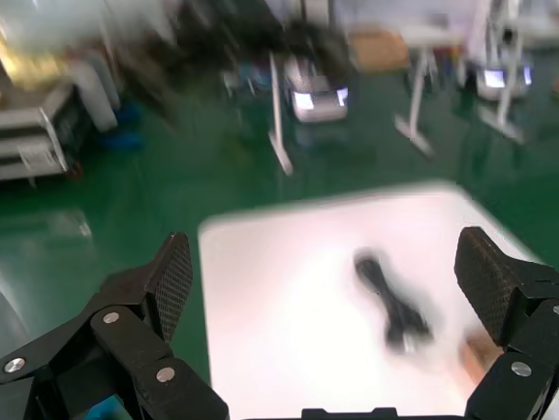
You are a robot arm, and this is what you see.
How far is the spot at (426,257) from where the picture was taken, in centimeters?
68.0 centimeters
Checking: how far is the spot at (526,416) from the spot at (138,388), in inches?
2.8 inches
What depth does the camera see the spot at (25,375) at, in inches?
3.4 inches
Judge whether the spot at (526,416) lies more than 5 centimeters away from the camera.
yep
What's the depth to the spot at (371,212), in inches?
30.5 inches
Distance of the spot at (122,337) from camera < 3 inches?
nope
